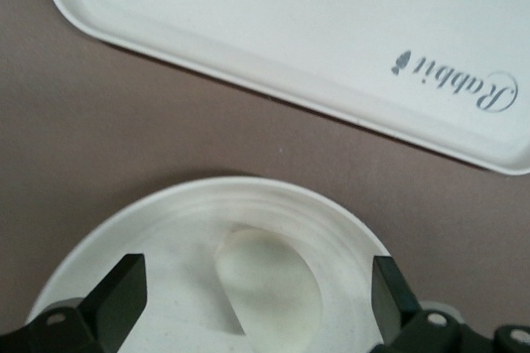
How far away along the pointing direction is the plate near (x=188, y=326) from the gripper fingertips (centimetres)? 3.3 cm
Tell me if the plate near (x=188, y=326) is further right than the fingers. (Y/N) N
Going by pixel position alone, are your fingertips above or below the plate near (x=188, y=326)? above
